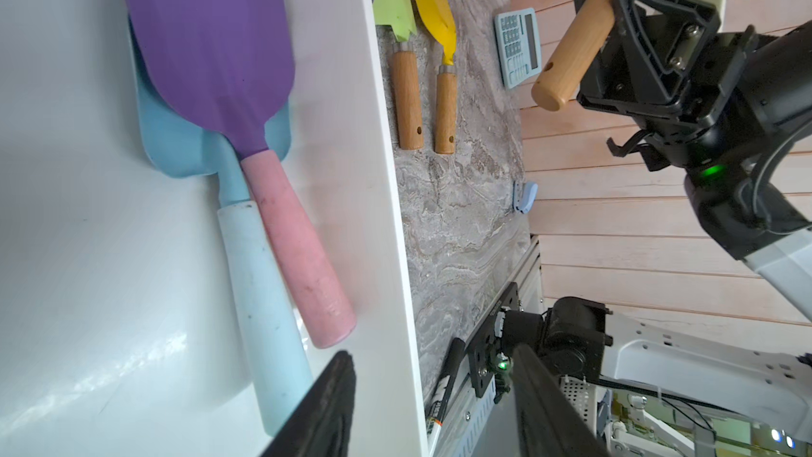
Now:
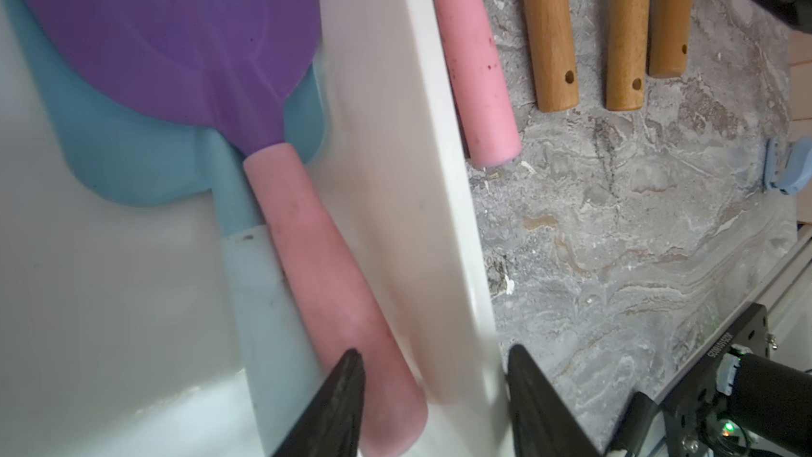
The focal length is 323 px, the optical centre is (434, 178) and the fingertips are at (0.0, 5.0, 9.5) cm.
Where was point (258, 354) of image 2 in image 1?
[254, 280]
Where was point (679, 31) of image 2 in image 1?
[470, 112]
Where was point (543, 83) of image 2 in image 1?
[404, 131]
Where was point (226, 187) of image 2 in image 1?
[232, 173]
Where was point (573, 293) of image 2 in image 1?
[419, 269]
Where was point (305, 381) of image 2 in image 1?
[283, 300]
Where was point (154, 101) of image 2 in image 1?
[194, 113]
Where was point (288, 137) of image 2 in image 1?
[268, 146]
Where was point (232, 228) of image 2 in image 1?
[236, 199]
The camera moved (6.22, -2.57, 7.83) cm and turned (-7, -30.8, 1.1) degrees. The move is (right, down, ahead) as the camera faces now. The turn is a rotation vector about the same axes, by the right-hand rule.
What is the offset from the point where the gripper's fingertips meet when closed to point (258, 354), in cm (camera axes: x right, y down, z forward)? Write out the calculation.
Match in image 1: (254, 280)
Lens distortion: small
With the camera's turn undone = (254, 280) rotated by (7, 30.8, -1.1) degrees = (447, 229)
Shift in x = 447 - 258 = 189 px
Pixels from centre = 447 - 434 = 13 px
Depth = (focal length × move right - pixels from centre × move ahead) / shift = (323 × 6.22 - 13 × 7.83) / 189 = (2009.06 - 101.79) / 189 = 1907.27 / 189 = 10.1 cm
Right of the camera ≈ -5.5 cm
Down from the camera ≈ 5.1 cm
From the fingertips = (right, down, depth) - fingertips = (-5.5, 5.1, 10.1) - (0.0, 5.0, 9.5) = (-5.5, 0.1, 0.6) cm
Between the fingers? no
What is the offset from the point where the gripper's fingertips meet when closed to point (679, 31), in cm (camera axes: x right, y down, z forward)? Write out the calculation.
Match in image 1: (470, 112)
Lens distortion: small, but non-square pixels can throw off triangulation
Depth ≈ 22.7 cm
Right of the camera ≈ 17.3 cm
Down from the camera ≈ -9.7 cm
From the fingertips = (right, down, depth) - fingertips = (17.3, -9.7, 22.7) - (0.0, 5.0, 9.5) = (17.3, -14.7, 13.2) cm
Between the fingers? no
